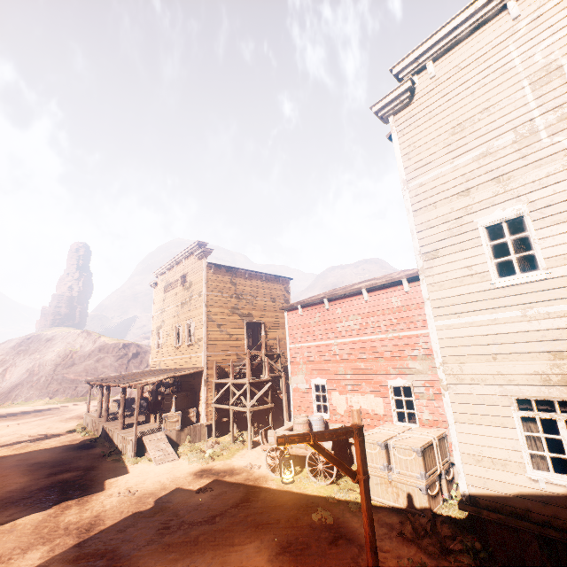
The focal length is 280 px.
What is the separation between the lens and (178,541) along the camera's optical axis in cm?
737

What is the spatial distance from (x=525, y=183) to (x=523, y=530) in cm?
719

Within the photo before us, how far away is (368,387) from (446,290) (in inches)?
236

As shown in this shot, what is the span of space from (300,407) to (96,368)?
170 feet

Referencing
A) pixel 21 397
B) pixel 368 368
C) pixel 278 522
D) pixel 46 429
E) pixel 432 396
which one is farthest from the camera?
pixel 21 397

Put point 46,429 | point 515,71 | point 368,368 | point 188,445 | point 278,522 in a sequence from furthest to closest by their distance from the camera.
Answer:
point 46,429
point 188,445
point 368,368
point 278,522
point 515,71

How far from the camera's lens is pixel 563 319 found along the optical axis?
556cm

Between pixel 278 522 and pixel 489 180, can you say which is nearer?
pixel 489 180

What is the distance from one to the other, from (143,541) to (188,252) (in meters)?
17.0

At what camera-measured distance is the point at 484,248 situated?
6.66 m

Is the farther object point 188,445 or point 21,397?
point 21,397

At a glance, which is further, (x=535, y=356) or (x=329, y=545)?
(x=329, y=545)

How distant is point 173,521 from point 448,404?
8.45 m

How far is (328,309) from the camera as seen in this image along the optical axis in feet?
44.5

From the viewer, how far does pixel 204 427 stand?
1694 cm

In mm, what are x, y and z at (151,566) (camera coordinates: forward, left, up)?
(6523, 3048, -6513)

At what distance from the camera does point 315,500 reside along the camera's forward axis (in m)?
9.02

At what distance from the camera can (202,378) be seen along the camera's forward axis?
1770cm

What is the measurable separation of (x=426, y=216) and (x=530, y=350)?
3.92 metres

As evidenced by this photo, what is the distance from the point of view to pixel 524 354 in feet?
19.5

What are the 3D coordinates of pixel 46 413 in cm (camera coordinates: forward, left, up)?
(3316, 2772, -1518)

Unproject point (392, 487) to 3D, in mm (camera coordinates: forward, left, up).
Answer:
(8344, -3194, -6010)

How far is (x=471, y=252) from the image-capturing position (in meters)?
6.87
